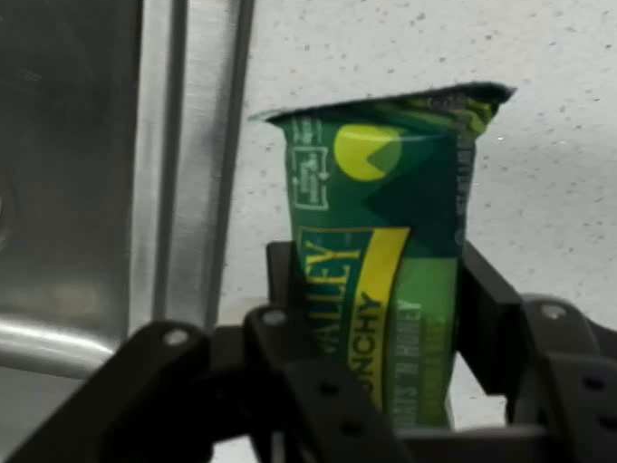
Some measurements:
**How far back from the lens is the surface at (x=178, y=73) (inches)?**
12.3 in

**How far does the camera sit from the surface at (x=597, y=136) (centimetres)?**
31.8 cm

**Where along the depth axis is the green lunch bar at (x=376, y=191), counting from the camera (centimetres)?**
14.1 cm

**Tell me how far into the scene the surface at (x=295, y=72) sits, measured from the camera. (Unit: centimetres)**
31.2 cm

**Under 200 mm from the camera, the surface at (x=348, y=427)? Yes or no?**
yes

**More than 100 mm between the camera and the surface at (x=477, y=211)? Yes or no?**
yes

